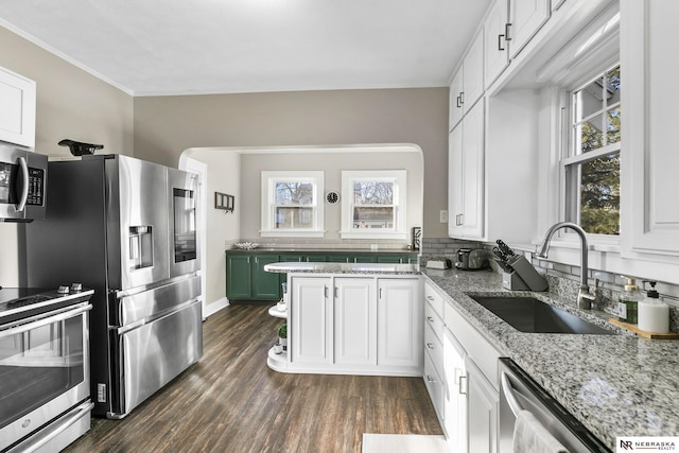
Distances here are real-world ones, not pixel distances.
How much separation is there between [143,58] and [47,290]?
6.21 feet

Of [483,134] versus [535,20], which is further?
[483,134]

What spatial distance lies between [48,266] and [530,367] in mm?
2812

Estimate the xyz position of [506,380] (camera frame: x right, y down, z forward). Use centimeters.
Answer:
(50, 46, 112)

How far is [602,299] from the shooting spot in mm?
1619

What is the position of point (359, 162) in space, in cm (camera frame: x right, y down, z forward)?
(32, -105, 617)

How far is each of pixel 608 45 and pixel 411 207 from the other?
448 cm

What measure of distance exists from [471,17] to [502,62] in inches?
20.8

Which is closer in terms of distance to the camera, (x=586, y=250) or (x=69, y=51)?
(x=586, y=250)

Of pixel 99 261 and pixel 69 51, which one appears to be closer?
pixel 99 261

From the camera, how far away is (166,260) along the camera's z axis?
281 centimetres

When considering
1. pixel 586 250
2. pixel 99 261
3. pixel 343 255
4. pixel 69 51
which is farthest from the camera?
pixel 343 255

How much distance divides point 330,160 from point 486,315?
4.93m

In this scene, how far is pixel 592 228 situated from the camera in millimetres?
1957

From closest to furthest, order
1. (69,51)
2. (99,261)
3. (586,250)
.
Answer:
1. (586,250)
2. (99,261)
3. (69,51)

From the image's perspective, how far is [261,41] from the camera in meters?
2.71

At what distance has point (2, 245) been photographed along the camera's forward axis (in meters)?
2.41

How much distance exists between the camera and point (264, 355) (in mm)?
3594

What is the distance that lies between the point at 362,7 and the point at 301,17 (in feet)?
1.29

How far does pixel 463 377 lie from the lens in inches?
67.2

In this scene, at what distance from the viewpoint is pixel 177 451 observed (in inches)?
82.3

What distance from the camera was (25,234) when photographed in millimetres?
2492

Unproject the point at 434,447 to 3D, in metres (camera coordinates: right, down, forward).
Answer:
(0.54, 1.26, 2.14)
